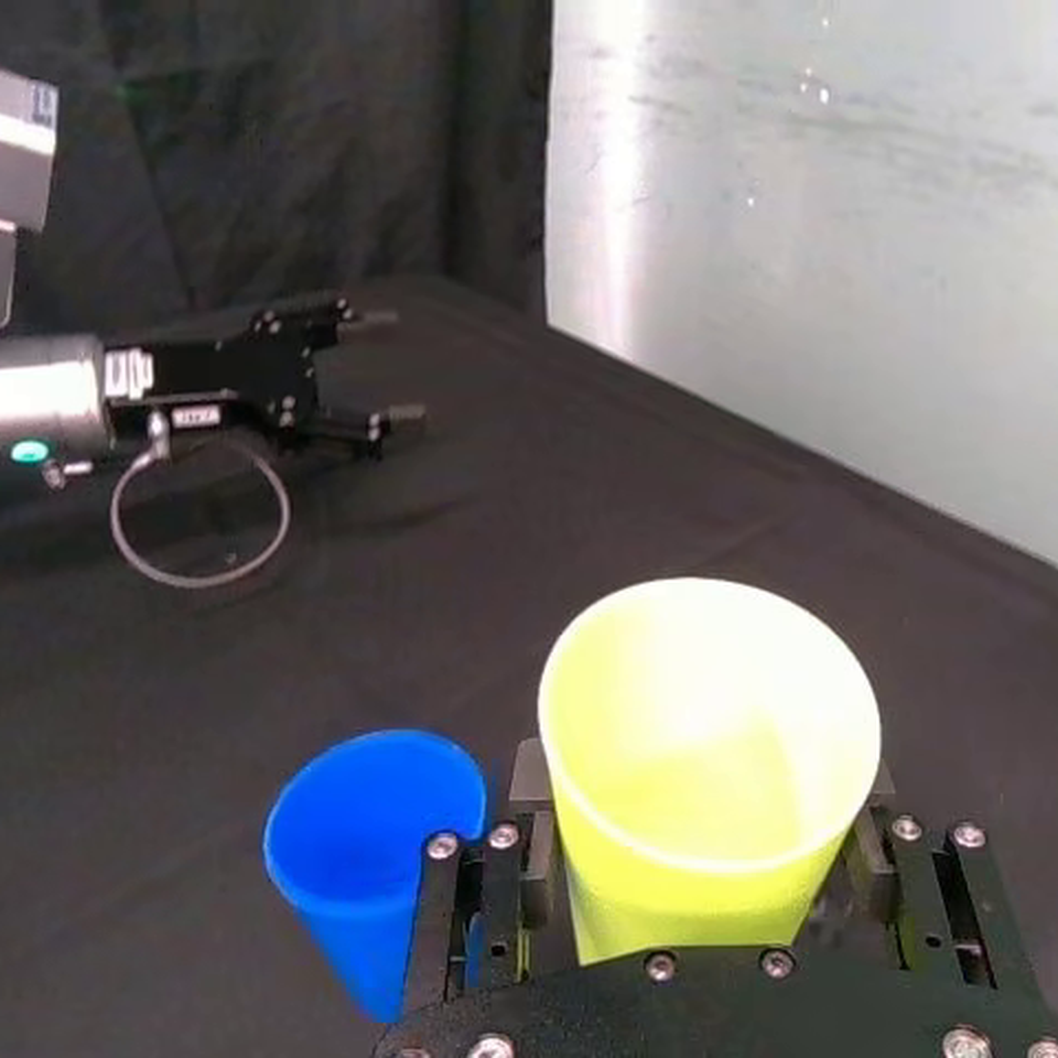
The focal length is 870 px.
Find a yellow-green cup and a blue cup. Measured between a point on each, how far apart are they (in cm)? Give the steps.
Yellow-green cup: at (649, 759), depth ≈ 19.1 cm
Blue cup: at (351, 825), depth ≈ 28.4 cm
Offset across the image ≈ 10.7 cm
Depth offset = 28.4 − 19.1 = 9.3 cm
Total distance = √(offset across the image² + depth offset²) = √(10.7² + 9.3²) = 14.2 cm
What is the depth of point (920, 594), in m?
0.48
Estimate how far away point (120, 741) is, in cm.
38.2
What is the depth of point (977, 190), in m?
0.72
